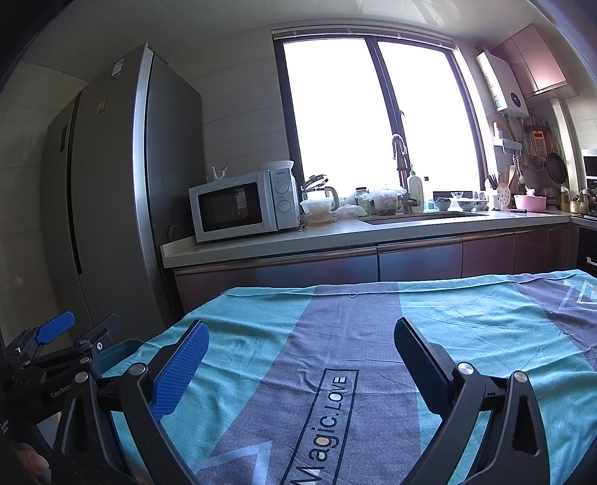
- How far is the printed words at (328, 422) from where the picture was taken? Tell me briefly.
- Looks like 0.164m.
- which of the spot at pixel (395, 268) and the spot at pixel (204, 75) does the camera see from farther away
Answer in a sentence.
- The more distant is the spot at pixel (204, 75).
- Give me the range from the camera to the spot at pixel (146, 299). Tell me briefly.
- Depth: 0.678m.
- depth check: the spot at pixel (247, 222) vs the spot at pixel (254, 109), which is farther
Answer in a sentence.
- The spot at pixel (254, 109) is deeper.
- What is the distance between the camera and the spot at pixel (230, 283)? Answer in a sentence.
- It's about 0.740m away.
- How far is the spot at pixel (387, 206) away from the printed words at (328, 422)? Answer in a sentence.
- The distance is about 1.125m.
- Where along the depth axis is the spot at pixel (387, 206), counting from the camera? Tell me briefly.
- Roughly 1.119m from the viewpoint.
